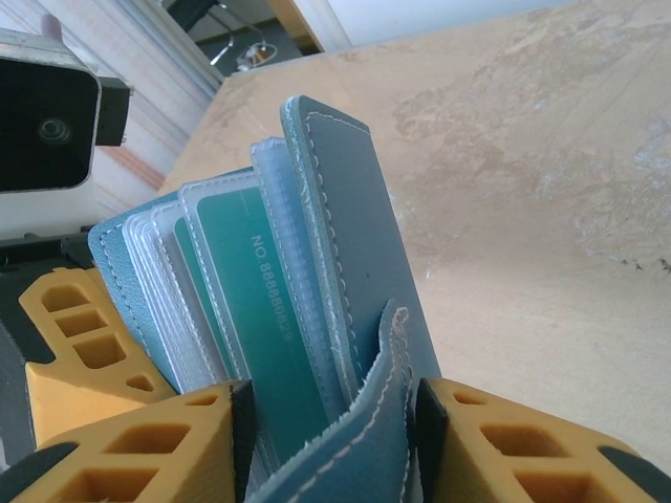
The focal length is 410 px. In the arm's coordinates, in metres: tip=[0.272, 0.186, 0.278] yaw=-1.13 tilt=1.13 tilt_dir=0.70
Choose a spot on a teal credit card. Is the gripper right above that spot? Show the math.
Teal credit card: pixel (263, 335)
Going straight down, the gripper lands at: (336, 397)
Gap right in the image ≈ -0.013 m
Gap up in the image ≈ 0.013 m
Image right, in the arm's axes = (cos(yaw), sin(yaw)) = (cos(-1.13), sin(-1.13)) = (0.427, -0.904)
Image up, in the arm's axes = (-sin(yaw), cos(yaw)) = (0.904, 0.427)
Move = gap right * image right + gap up * image up = -0.013 * (0.427, -0.904) + 0.013 * (0.904, 0.427) = (0.006, 0.017) m
Target = tip + move = (0.272, 0.186) + (0.006, 0.017) = (0.278, 0.203) m
Length of the move = sqrt(0.006^2 + 0.017^2) = 0.018 m
Lined up (within 0.02 m)? 0.018 < 0.02, so yes
